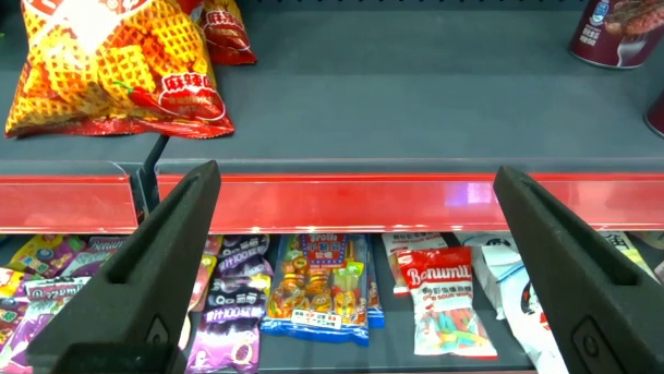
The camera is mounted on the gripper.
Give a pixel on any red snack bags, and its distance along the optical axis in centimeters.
(105, 64), 24.8 cm

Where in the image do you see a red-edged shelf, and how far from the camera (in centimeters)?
(422, 98), 30.4 cm

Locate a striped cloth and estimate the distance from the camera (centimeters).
No striped cloth in view

